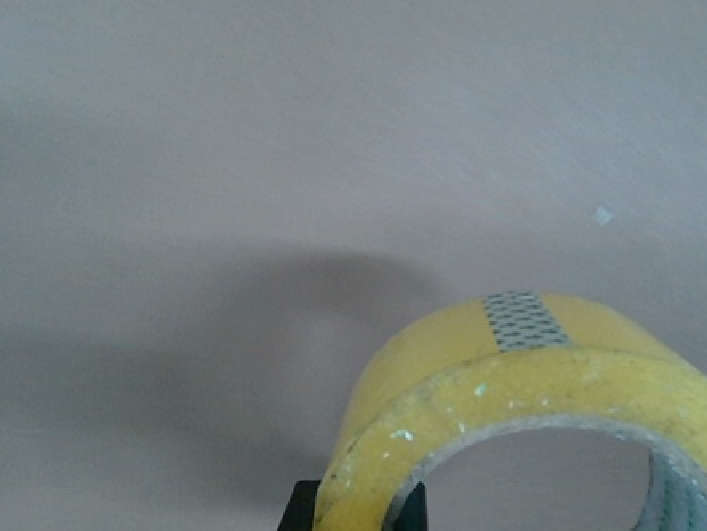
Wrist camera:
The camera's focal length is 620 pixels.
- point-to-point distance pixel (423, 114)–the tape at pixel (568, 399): 14.9 centimeters
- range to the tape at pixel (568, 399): 12.1 centimeters
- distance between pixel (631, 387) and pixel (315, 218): 14.9 centimeters
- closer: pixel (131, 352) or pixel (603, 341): pixel (603, 341)
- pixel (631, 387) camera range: 11.9 centimeters
